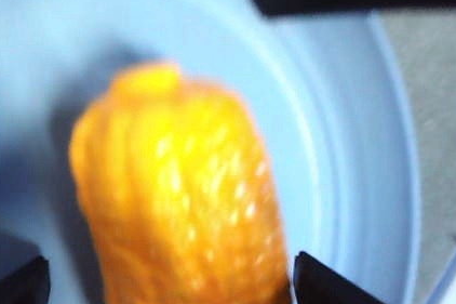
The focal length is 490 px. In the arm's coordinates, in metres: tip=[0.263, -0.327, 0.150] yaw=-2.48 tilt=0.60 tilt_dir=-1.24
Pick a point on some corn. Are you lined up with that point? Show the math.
Corn: pixel (186, 236)
Going straight down, the gripper lands at: (177, 267)
Error right in the picture ~ -0.002 m
Error up in the picture ~ 0.008 m
Picture right, in the arm's axes = (cos(yaw), sin(yaw)) = (cos(-2.48), sin(-2.48)) = (-0.789, -0.614)
Picture up, in the arm's axes = (-sin(yaw), cos(yaw)) = (0.614, -0.789)
Move = error right * picture right + error up * picture up = -0.002 * (-0.789, -0.614) + 0.008 * (0.614, -0.789) = (0.006, -0.005) m
Goal = tip + move = (0.263, -0.327) + (0.006, -0.005) = (0.269, -0.332) m
Distance to move = sqrt(0.006**2 + (-0.005)**2) = 0.008 m
Lined up (within 0.02 m)? 0.008 < 0.02, so yes
